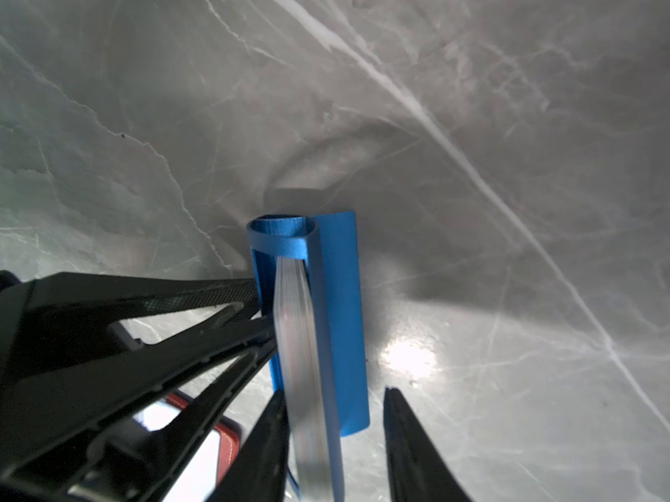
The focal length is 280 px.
The real-world distance between the surface at (x=541, y=287) and the surface at (x=81, y=256) is approximately 10.3 in.
From the viewpoint of this photo, the surface at (x=541, y=287) is 4.2 in away.
The distance from the camera to the surface at (x=81, y=256) comes out to 7.4 in.
The direct distance between the surface at (x=545, y=325) and the surface at (x=190, y=135) works out to 6.8 in.
